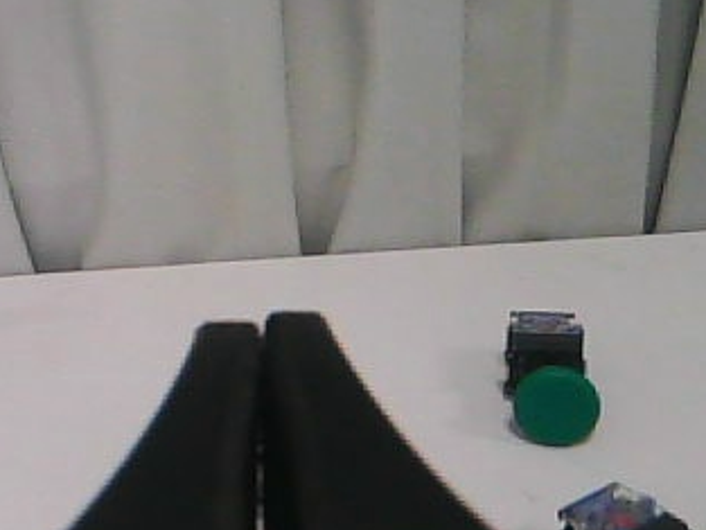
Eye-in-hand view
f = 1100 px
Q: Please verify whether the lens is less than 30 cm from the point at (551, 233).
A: no
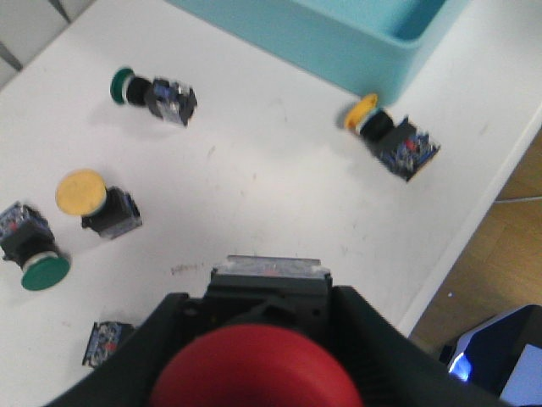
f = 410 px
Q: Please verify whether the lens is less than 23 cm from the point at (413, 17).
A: no
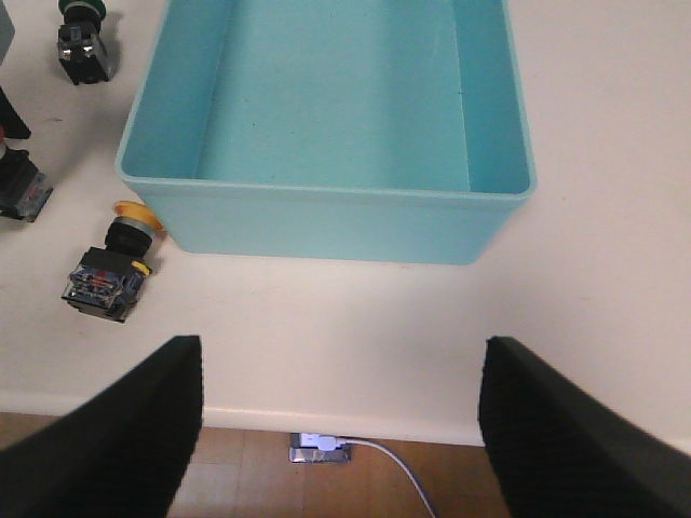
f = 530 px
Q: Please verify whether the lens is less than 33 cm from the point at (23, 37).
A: no
